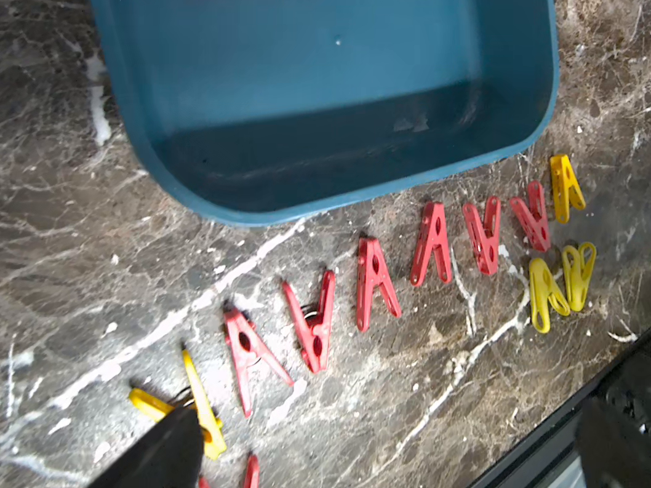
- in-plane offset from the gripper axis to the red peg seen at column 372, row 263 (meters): 0.01 left; 0.08 down
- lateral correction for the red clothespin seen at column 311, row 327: left
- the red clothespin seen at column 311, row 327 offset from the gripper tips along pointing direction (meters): 0.12
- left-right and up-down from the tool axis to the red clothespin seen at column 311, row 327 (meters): 0.04 left; 0.09 down
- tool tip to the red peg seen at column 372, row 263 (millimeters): 175
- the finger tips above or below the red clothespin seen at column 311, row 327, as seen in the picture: below
